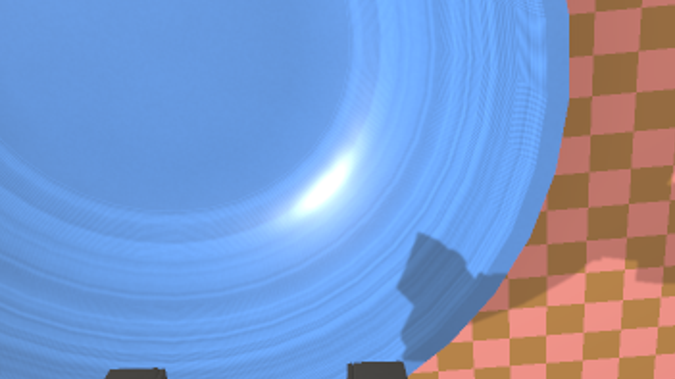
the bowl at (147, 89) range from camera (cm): 14
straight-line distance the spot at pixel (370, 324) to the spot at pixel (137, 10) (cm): 7
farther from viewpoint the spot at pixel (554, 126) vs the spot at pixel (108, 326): spot at pixel (108, 326)
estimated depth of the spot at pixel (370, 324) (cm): 13
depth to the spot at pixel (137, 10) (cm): 13
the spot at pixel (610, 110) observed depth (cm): 14
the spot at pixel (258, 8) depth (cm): 13
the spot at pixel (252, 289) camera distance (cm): 15
